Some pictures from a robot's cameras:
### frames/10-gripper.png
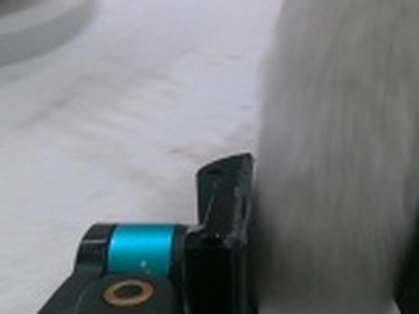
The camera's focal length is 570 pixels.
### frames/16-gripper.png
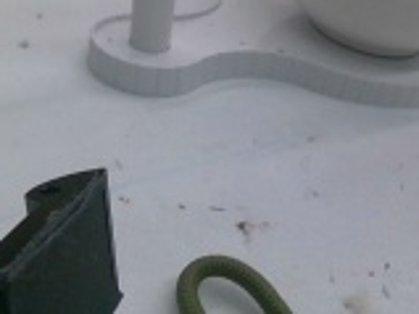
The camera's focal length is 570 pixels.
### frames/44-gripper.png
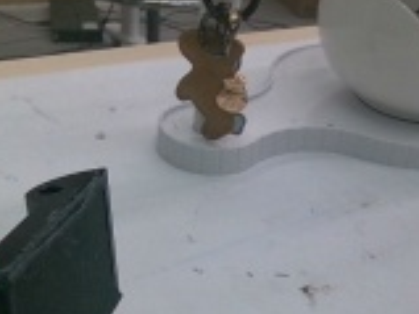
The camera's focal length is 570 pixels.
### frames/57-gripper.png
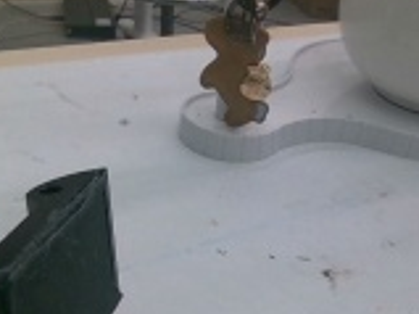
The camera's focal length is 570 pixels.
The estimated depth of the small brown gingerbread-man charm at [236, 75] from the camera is 0.31 m.
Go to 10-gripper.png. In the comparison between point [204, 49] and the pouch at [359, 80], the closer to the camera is the pouch at [359, 80].
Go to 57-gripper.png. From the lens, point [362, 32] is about 0.33 m away.
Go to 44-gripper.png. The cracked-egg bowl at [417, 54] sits 0.30 m from the camera.
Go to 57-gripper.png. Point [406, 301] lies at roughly 0.23 m from the camera.
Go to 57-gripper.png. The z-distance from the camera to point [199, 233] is 0.26 m.
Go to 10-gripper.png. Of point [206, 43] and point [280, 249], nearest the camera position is point [280, 249].
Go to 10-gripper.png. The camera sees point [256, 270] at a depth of 0.10 m.
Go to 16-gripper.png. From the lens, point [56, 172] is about 0.23 m away.
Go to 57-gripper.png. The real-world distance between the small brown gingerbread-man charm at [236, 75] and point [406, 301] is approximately 0.15 m.
